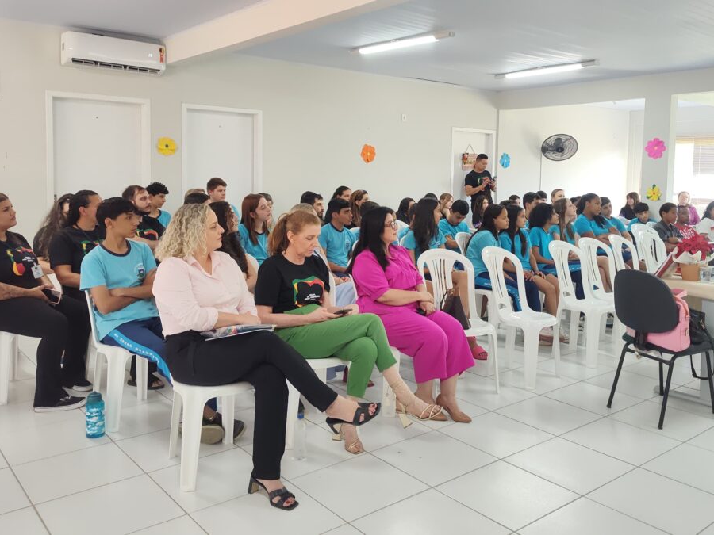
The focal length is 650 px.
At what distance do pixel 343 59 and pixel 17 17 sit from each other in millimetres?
3194

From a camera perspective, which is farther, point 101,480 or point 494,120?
point 494,120

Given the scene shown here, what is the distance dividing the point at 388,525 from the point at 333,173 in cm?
608

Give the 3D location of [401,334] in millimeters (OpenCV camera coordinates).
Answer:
(223, 339, 3237)

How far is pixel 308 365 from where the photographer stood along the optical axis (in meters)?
2.60

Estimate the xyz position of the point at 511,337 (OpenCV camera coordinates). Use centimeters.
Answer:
(102, 46, 423)

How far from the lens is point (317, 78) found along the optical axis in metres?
7.77

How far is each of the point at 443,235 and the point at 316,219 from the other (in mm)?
2485

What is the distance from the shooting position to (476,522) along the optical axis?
2.31 metres

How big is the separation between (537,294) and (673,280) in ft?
4.36

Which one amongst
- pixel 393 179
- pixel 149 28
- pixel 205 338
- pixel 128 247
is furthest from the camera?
pixel 393 179

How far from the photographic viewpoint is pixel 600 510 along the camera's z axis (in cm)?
239

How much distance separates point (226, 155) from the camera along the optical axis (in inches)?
287

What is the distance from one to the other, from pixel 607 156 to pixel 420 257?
953 centimetres

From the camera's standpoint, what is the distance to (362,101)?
27.0 feet

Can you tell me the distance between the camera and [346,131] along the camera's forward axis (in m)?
8.07

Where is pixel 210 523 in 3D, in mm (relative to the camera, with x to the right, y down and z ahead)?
(-519, 913, 2335)

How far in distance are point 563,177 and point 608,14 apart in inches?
245

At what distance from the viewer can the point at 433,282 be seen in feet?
13.1

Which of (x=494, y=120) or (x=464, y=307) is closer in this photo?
(x=464, y=307)

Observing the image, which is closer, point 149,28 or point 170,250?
point 170,250

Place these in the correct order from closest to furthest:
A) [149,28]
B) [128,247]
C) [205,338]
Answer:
[205,338]
[128,247]
[149,28]

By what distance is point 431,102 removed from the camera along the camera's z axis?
895cm
